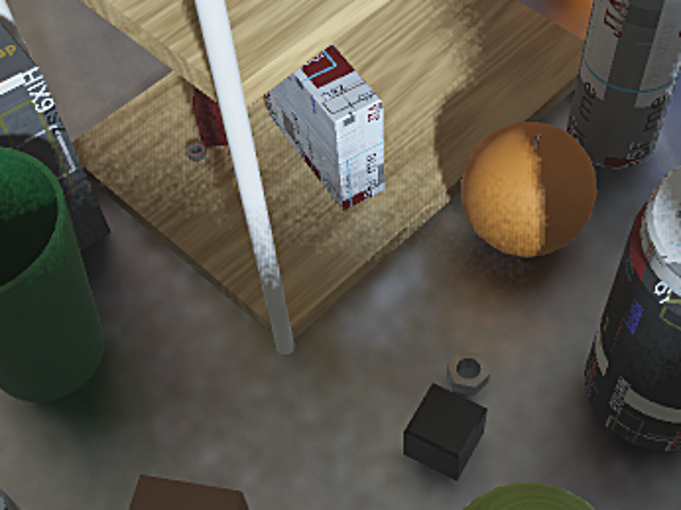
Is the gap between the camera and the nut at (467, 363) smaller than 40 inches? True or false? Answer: True.
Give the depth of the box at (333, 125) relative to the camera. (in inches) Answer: 19.2
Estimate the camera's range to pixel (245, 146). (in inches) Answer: 14.7
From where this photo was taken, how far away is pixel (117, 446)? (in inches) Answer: 19.0
